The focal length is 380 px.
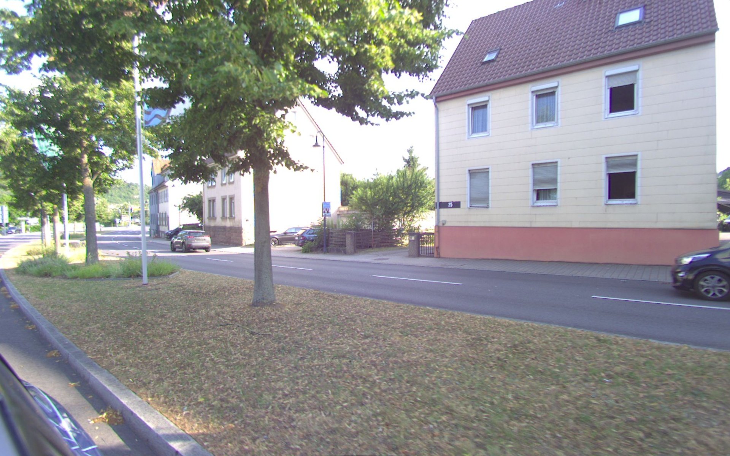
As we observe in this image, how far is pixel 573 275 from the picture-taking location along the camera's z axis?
1133 cm

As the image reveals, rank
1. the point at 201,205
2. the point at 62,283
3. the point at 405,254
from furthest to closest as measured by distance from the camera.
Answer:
the point at 201,205 > the point at 405,254 > the point at 62,283

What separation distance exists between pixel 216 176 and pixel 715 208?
553 inches

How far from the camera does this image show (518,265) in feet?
45.4

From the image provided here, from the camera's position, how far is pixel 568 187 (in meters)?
13.7

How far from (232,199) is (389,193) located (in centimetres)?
1459

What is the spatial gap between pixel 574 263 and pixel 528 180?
340 cm

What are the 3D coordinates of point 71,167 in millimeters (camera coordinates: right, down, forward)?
(-11019, -2193, 14509)

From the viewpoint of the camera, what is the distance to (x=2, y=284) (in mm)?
10900

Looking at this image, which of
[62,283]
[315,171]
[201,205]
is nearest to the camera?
[315,171]

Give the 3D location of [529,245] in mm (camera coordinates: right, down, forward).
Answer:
(6524, 689, 14575)

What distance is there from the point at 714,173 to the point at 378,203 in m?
16.2

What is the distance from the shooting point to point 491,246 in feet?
50.8

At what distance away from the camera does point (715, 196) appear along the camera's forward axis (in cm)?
1129

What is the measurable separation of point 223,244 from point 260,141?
2998 centimetres

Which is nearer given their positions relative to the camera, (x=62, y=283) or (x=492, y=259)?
(x=62, y=283)

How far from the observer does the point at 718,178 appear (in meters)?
11.2

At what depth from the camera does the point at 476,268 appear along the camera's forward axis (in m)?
13.5

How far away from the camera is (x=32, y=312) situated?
662 centimetres

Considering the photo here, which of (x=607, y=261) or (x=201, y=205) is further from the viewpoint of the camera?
(x=201, y=205)

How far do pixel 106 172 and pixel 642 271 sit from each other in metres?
18.5

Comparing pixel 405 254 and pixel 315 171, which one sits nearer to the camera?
pixel 315 171

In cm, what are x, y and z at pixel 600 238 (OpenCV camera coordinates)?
(833, 38, 1310)
